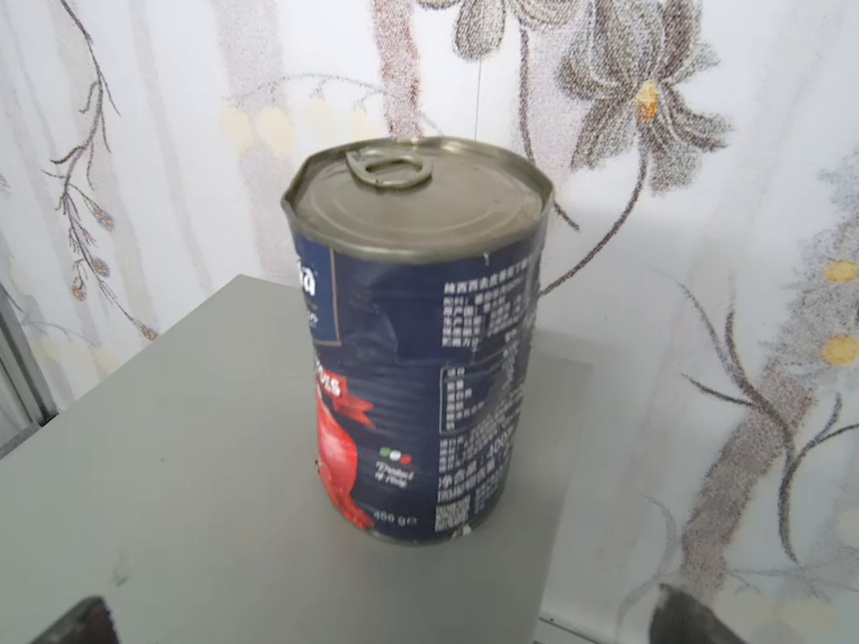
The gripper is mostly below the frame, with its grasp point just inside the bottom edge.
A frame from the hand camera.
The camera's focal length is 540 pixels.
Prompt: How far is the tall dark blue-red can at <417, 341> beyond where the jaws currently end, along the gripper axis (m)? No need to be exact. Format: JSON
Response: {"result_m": 0.06}

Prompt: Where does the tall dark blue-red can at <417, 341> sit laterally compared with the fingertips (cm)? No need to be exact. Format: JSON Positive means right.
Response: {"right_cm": 1}

